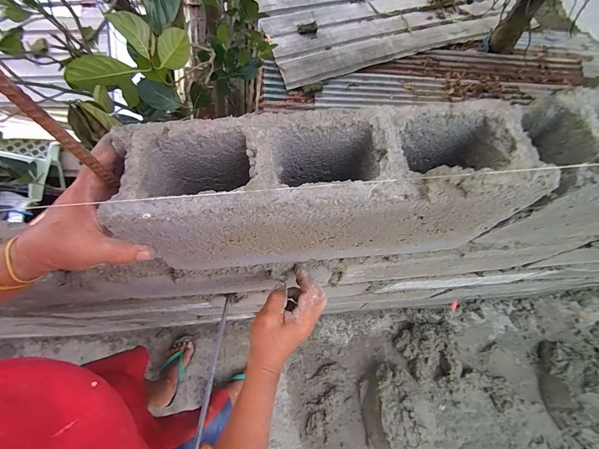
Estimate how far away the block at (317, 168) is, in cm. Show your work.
Edge pixels: (97, 212), (560, 174)
Real size ~ 52.5 cm
Size in pixels = sqrt((560 - 97)**2 + (212 - 174)**2) = 465 px
Focal length ~ 290 px
Distance = focal length * real size / size in pixels = 290 * 52.5 / 465 = 32.7 cm
